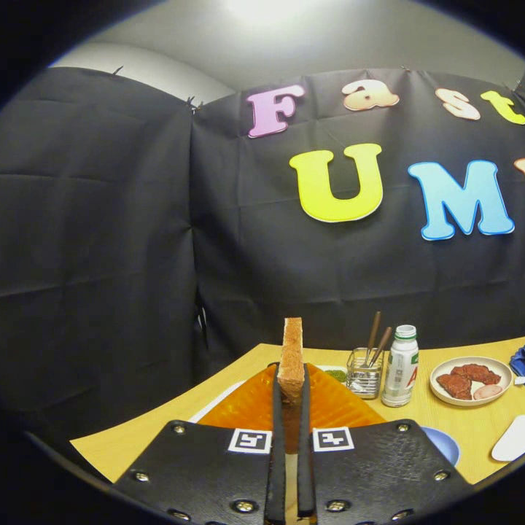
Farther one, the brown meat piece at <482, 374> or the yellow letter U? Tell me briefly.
The yellow letter U, it's more distant.
